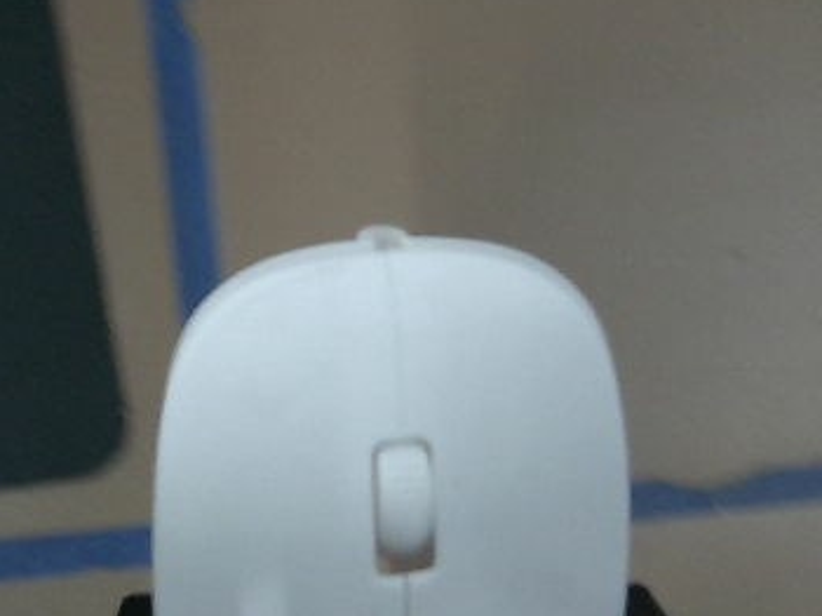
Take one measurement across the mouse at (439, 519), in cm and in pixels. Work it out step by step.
True size ≈ 5.7 cm
Endpoints: (153, 519), (628, 519)
Size in pixels = 628 - 153 = 475 px
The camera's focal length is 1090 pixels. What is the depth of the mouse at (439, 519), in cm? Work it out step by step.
Distance from the camera = focal length * true size / size in pixels = 1090 * 5.7 / 475 = 13.1 cm
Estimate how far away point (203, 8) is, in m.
0.22
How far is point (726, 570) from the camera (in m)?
0.25
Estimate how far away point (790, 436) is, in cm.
24.6
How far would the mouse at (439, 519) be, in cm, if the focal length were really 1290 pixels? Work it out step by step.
Distance from the camera = focal length * true size / size in pixels = 1290 * 5.7 / 475 = 15.5 cm
